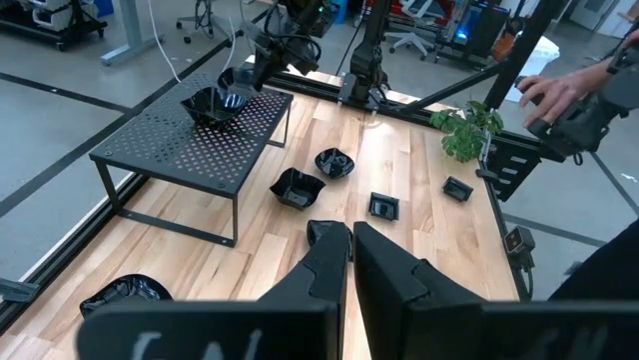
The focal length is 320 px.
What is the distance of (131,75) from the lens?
2420 millimetres

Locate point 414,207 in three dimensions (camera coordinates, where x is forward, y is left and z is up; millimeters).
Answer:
(694, -199, -53)

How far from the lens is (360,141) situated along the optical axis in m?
0.841

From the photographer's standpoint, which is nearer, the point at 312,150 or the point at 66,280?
the point at 66,280

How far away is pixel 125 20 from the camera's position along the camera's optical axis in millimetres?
2513

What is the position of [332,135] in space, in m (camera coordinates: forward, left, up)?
(0.836, -0.028, 0.122)

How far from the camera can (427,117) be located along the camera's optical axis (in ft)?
3.180

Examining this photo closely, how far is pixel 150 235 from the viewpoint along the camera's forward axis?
0.523 metres

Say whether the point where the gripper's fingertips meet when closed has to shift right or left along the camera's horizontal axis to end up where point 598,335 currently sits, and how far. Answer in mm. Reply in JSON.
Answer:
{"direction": "right", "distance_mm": 20}

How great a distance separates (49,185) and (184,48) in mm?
1764

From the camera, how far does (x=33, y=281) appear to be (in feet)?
1.387

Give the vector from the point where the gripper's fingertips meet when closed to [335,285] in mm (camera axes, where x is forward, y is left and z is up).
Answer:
(-45, 7, -1)

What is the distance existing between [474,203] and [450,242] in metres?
0.160

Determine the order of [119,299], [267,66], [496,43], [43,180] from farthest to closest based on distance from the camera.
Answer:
1. [496,43]
2. [43,180]
3. [267,66]
4. [119,299]

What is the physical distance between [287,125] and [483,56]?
378.9 centimetres

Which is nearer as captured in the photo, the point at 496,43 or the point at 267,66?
the point at 267,66

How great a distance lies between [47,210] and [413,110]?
5.411 feet

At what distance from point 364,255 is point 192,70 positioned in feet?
9.466

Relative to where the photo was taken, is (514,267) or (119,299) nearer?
(119,299)

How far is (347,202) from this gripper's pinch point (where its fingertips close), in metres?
0.561

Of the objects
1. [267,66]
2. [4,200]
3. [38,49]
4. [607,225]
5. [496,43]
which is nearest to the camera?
[267,66]

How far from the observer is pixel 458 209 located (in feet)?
2.358

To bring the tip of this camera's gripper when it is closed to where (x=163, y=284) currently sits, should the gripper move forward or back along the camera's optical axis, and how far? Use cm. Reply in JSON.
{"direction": "forward", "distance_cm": 35.9}

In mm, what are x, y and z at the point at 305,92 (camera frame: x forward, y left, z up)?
(970, 51, 271)

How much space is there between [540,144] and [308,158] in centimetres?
74.0

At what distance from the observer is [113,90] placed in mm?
2240

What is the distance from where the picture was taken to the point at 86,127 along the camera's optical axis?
192.1cm
